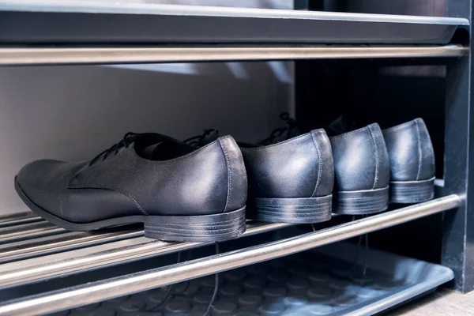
Input: How far is the spot at x=37, y=54 from the black leather shoe at x=144, y=188 (millimetres)? Roughly is fine. Digits only.
Output: 220
Input: I want to know how far the shoe sole at x=159, y=224 is from the spot at x=48, y=0. Answer in millimetres. Roughly is fine. Digits only.
Output: 298
Input: How far is it from the spot at x=231, y=15 over to the spot at x=125, y=48 (millimetres)? Roughly is fine. Digits only.
Output: 122
